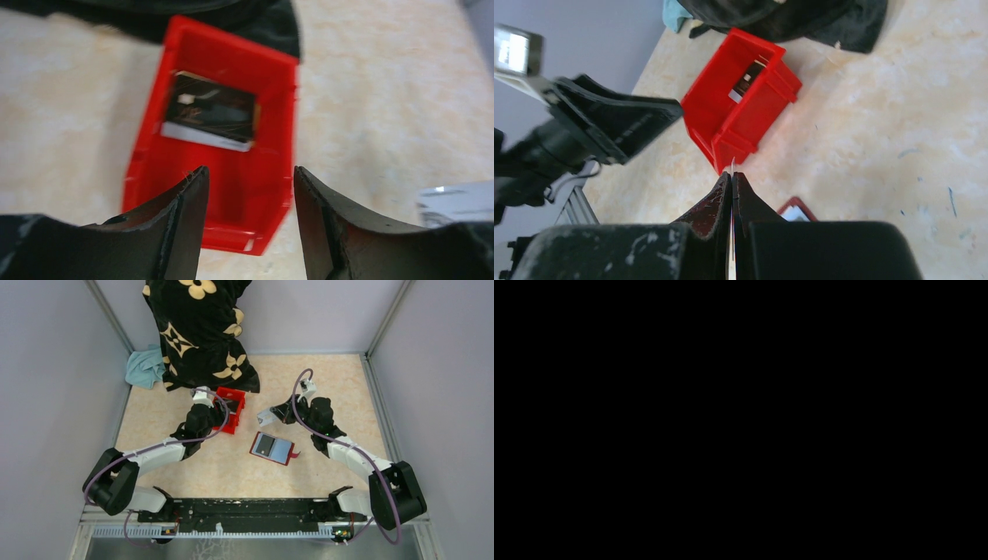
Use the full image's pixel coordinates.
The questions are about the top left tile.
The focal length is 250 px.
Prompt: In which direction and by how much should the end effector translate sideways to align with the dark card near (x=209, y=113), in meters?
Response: left 0.04 meters

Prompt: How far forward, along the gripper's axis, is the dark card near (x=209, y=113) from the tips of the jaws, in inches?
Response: 4 inches

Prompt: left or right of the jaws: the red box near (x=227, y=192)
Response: left

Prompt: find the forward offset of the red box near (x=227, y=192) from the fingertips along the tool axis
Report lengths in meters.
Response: 0.04 meters

